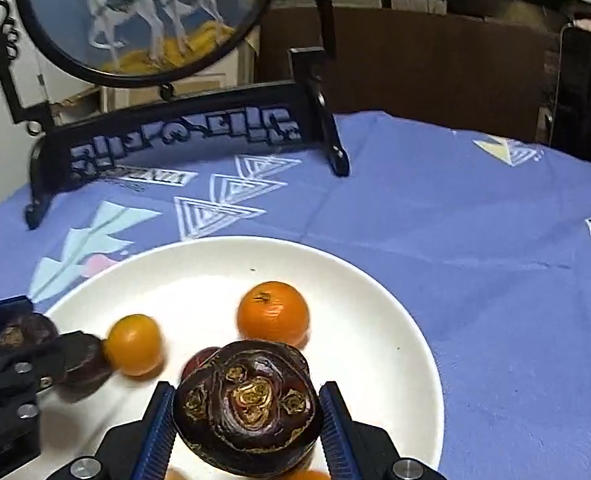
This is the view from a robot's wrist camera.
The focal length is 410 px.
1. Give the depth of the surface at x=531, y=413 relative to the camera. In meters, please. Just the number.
0.197
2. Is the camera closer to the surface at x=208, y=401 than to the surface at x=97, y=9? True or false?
True.
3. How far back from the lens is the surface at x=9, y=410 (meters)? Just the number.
0.098
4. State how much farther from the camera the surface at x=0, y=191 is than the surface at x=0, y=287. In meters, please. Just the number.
0.797
